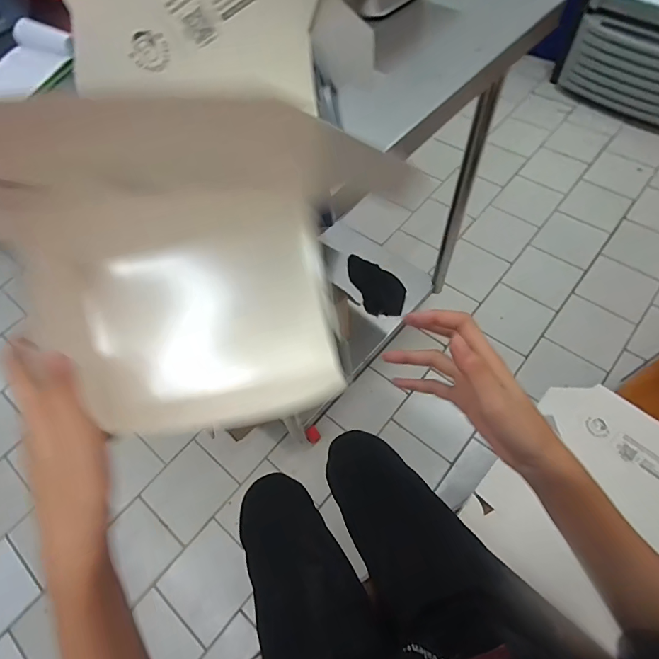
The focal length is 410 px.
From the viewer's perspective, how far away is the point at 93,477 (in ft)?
0.750

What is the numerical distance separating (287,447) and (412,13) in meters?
0.961

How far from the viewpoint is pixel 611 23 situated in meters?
1.646

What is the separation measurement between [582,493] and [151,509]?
1.040 m

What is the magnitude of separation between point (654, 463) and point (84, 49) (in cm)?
89.0

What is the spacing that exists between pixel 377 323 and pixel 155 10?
2.823ft

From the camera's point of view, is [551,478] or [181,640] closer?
[551,478]

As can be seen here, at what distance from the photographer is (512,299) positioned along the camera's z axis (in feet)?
4.212

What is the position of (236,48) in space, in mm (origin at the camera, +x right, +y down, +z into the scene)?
(-86, -257, 386)

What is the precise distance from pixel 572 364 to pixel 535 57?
1.442m

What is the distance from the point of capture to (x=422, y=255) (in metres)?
1.433

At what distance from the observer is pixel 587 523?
0.966 ft

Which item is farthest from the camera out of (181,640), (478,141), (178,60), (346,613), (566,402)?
(181,640)

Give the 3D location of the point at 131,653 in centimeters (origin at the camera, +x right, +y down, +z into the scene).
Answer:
(-12.7, 20.8, 25.4)

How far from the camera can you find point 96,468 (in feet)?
0.763

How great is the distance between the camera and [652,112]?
164.9 cm

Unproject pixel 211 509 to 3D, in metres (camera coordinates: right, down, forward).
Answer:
(-0.309, 0.475, 1.054)

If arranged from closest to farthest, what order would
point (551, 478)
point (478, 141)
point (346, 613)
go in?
1. point (551, 478)
2. point (346, 613)
3. point (478, 141)

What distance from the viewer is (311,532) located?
580 mm

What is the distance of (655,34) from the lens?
1.584 meters

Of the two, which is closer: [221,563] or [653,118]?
[221,563]

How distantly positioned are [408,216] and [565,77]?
0.993m

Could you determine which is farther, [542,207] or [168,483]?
[542,207]
